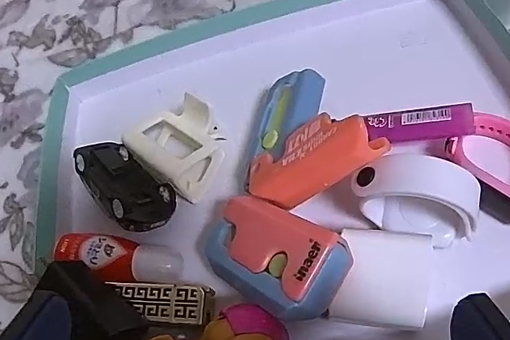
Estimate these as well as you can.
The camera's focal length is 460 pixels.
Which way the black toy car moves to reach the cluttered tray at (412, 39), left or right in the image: right.
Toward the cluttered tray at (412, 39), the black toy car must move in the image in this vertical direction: up.
